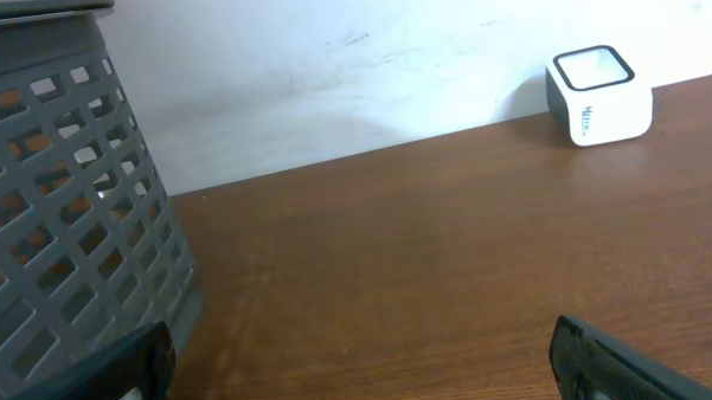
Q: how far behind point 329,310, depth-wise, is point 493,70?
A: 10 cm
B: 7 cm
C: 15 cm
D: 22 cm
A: D
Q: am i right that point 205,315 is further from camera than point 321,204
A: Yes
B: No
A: B
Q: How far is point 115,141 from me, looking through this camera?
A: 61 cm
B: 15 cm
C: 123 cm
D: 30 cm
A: D
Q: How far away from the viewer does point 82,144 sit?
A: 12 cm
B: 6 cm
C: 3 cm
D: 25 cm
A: D
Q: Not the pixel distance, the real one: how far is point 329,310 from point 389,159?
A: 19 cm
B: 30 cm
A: B
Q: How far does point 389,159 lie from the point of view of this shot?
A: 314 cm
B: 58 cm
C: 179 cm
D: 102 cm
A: B
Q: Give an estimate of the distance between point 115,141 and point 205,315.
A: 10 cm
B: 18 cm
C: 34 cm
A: B
